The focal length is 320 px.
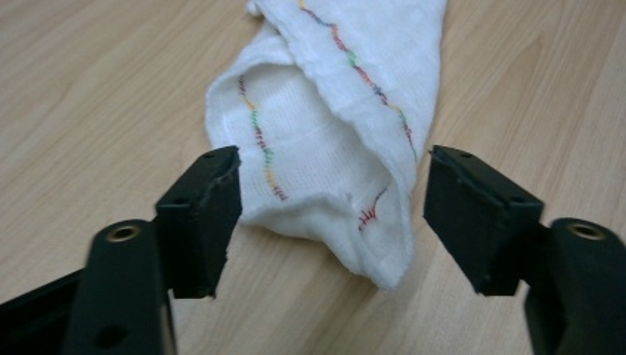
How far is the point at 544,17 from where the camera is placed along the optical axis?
217 millimetres

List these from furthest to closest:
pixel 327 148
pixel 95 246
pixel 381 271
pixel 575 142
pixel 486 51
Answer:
1. pixel 486 51
2. pixel 575 142
3. pixel 327 148
4. pixel 381 271
5. pixel 95 246

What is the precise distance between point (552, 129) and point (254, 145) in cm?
16.2

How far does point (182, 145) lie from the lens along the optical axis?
0.178 meters

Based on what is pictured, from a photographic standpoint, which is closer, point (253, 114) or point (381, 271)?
point (381, 271)

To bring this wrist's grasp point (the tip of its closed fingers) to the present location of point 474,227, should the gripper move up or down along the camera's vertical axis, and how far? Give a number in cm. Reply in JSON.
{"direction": "down", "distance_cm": 1.7}

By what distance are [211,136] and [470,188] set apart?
13.5cm

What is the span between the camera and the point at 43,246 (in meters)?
0.153

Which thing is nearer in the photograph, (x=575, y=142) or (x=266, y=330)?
(x=266, y=330)

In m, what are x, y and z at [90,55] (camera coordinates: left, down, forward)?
(0.150, -0.083, 0.214)

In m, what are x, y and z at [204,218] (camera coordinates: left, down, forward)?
(0.025, 0.009, 0.075)

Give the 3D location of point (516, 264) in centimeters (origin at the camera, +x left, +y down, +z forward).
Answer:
(-4.8, 2.0, 7.5)

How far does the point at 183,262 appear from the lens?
2.92 inches

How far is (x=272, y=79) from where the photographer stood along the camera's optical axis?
0.579 feet

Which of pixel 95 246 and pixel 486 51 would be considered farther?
pixel 486 51

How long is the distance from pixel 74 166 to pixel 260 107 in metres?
0.107

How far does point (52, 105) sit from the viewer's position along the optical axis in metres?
0.195

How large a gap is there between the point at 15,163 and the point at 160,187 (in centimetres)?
8.7

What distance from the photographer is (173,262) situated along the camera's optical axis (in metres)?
0.074

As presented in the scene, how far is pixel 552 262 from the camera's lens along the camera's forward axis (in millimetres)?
65

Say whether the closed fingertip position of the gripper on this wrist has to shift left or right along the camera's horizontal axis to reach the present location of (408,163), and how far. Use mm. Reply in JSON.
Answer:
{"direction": "right", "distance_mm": 36}

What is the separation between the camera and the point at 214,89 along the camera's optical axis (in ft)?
0.585

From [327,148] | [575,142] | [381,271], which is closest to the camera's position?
[381,271]

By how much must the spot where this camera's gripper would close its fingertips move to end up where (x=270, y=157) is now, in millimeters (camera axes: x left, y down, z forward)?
(25, -5, 47)

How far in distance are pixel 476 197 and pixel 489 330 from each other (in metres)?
0.083

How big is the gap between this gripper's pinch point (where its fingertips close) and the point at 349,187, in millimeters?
28

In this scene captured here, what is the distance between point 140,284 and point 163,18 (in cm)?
23.2
